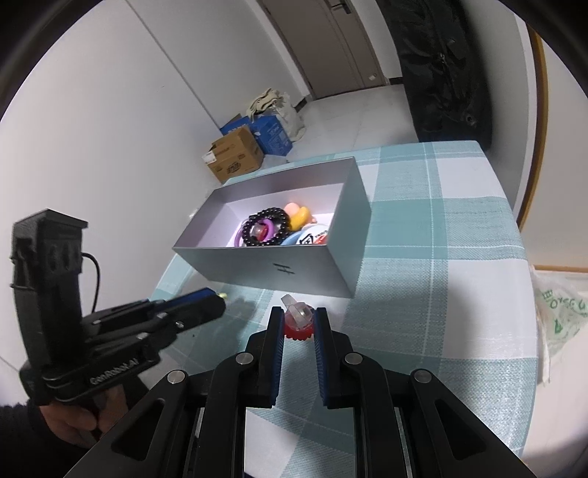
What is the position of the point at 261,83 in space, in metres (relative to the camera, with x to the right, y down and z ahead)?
(-0.320, -1.463, 1.512)

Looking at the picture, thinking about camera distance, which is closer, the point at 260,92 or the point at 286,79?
the point at 260,92

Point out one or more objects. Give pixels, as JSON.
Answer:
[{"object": "red-and-clear trinket", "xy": [298, 319]}, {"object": "printed plastic bag", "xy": [559, 305]}]

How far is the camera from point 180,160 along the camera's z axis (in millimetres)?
1026

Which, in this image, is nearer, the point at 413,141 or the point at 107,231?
the point at 107,231

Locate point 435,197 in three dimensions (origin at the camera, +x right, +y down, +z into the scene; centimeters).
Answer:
(13.2, -5.5, 18.6)

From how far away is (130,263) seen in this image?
2.782ft

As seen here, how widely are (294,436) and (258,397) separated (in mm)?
91

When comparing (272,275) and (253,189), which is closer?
(272,275)

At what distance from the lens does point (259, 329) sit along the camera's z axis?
184 millimetres

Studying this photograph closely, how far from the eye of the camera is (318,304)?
17.5 cm

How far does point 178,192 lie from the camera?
104.4 cm

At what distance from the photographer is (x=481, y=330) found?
0.342 ft

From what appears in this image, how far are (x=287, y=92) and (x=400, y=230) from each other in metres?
2.321

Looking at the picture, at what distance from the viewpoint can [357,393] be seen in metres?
0.064

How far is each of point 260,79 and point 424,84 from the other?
1.799 m

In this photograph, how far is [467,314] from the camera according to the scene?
0.116 metres

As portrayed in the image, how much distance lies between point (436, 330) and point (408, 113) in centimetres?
157.6
